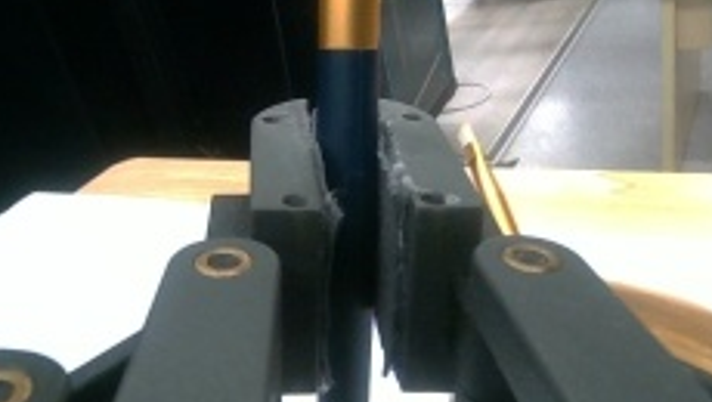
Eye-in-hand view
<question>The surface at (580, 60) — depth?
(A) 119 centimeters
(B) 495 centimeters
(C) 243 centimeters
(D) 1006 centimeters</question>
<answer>(C) 243 centimeters</answer>
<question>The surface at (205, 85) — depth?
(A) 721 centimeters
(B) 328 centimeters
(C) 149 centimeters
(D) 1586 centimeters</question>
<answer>(C) 149 centimeters</answer>
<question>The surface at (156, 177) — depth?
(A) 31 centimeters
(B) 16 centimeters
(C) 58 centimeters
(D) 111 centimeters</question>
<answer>(C) 58 centimeters</answer>
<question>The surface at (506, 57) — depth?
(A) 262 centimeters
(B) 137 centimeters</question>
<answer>(A) 262 centimeters</answer>
